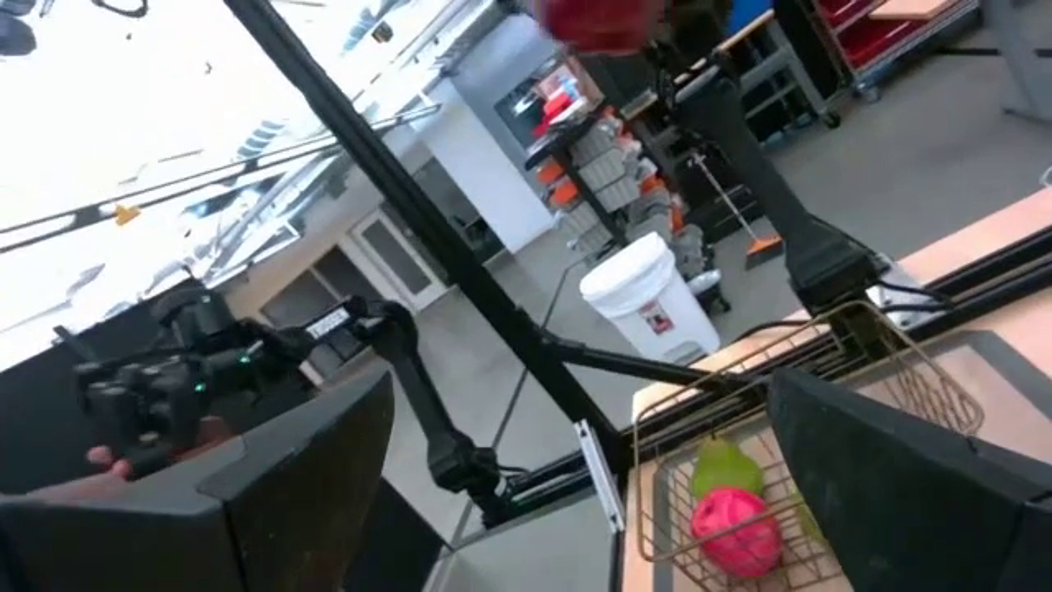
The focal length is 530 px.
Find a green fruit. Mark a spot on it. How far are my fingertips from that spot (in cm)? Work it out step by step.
Where the fingertips would meet: at (579, 389), depth ≈ 10.9 cm
Green fruit: at (725, 469), depth ≈ 55.0 cm
Ahead = object depth - fingertip depth = 55.0 - 10.9 = 44.1 cm
Right of the fingertips ≈ 19.5 cm
Down from the fingertips ≈ 15.9 cm
Distance = √(ahead² + right² + down²) = √(44.1² + 19.5² + 15.9²) = 50.8 cm
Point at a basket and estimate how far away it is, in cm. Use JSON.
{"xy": [904, 380], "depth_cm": 57.7}
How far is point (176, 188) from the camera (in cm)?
327.6
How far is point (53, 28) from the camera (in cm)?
226.9
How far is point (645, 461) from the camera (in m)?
0.756
